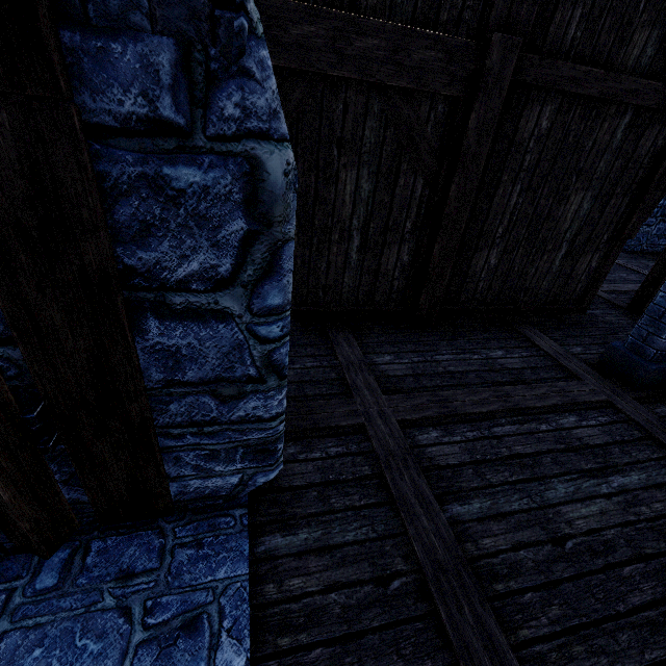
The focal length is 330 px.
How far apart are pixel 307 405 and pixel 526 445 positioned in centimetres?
209

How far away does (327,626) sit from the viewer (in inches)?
72.0

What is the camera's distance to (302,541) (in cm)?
219

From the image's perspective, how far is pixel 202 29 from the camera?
1000 millimetres

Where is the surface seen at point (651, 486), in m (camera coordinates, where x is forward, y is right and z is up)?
(2.91, 2.78, -1.34)

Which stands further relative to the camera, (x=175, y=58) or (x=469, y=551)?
(x=469, y=551)

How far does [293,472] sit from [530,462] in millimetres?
2091

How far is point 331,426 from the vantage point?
3027 millimetres

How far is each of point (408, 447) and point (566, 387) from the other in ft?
7.78

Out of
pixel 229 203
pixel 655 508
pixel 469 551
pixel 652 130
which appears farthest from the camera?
pixel 652 130

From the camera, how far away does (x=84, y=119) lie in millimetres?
1054

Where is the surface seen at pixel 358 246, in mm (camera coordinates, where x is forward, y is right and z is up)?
(4086, 313, 1066)

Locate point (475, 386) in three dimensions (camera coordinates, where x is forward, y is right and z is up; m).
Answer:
(3.81, 1.63, -0.61)

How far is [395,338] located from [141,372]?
344cm

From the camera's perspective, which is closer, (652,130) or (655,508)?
(655,508)

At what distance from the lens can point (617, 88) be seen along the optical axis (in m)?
3.74

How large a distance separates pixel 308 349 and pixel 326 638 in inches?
107

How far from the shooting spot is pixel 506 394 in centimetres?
369

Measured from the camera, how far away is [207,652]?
65.3 inches

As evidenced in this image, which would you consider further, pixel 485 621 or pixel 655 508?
pixel 655 508

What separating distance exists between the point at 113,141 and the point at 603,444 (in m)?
4.37

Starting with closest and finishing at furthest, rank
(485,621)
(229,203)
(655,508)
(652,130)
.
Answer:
(229,203), (485,621), (655,508), (652,130)

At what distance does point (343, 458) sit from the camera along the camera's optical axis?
278cm
